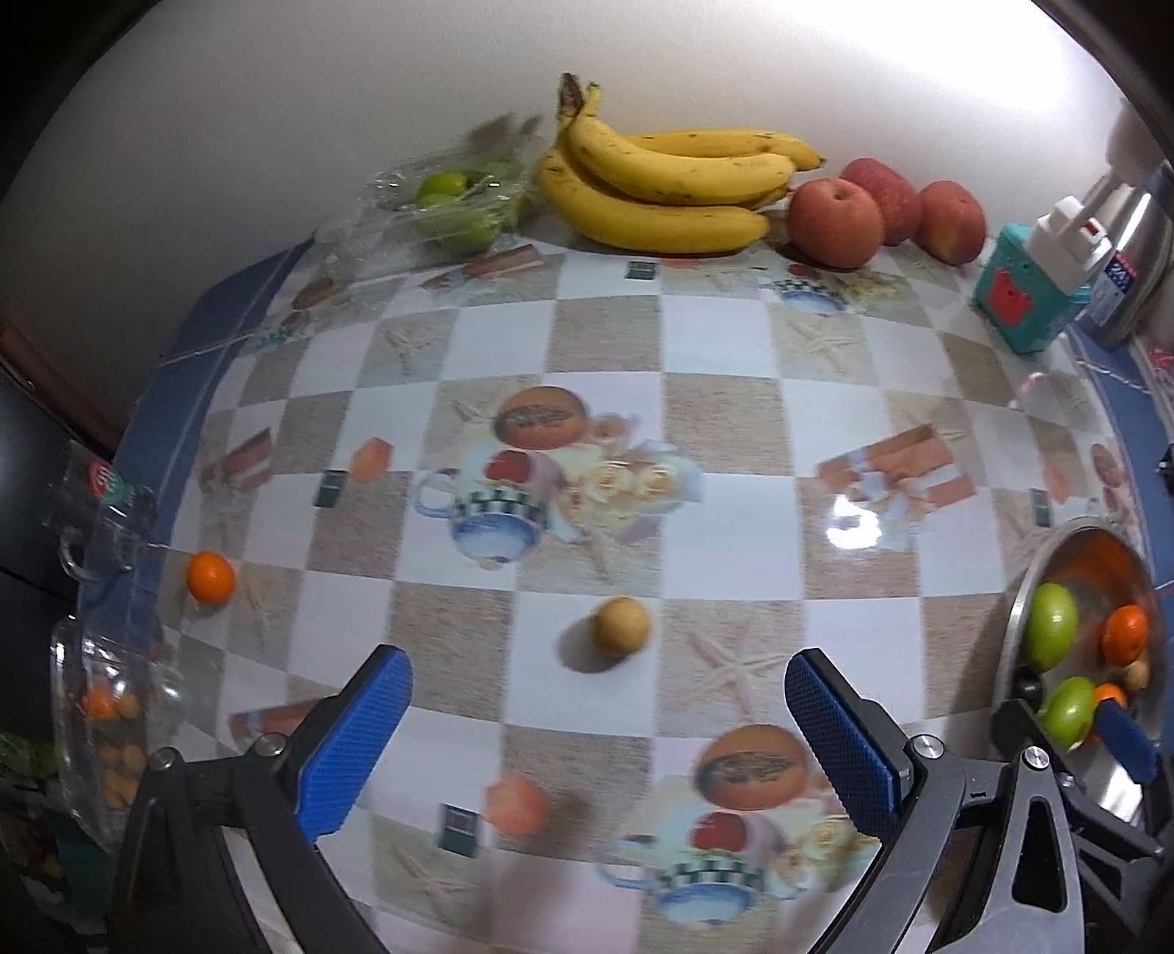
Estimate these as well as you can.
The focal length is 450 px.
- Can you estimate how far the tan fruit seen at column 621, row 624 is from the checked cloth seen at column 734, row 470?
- Looks like 9.7 cm.
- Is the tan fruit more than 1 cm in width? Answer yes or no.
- Yes
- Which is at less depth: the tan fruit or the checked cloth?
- That would be the tan fruit.
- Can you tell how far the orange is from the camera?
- About 20.0 cm.
